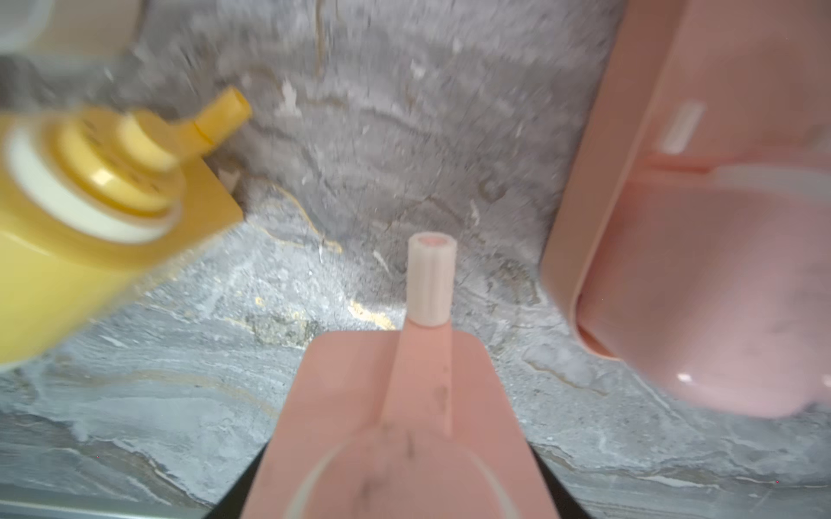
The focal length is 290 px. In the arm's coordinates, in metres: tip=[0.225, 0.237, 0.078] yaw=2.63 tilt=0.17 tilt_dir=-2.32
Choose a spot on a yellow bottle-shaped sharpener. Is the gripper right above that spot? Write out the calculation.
Yellow bottle-shaped sharpener: at (114, 197)
Spot straight below the gripper: (395, 309)
Offset right in the image ≈ -0.073 m
Offset up in the image ≈ 0.067 m
Image right, in the arm's axes = (cos(yaw), sin(yaw)) = (cos(2.63), sin(2.63)) = (-0.872, 0.490)
Image up, in the arm's axes = (-sin(yaw), cos(yaw)) = (-0.490, -0.872)
Move = offset right * image right + offset up * image up = -0.073 * (-0.872, 0.490) + 0.067 * (-0.490, -0.872) = (0.031, -0.094) m
Target = tip + move = (0.225, 0.237) + (0.031, -0.094) = (0.256, 0.143) m
Distance to move = sqrt(0.031^2 + (-0.094)^2) = 0.099 m
Lined up (within 0.02 m)? 0.099 >= 0.02, so no
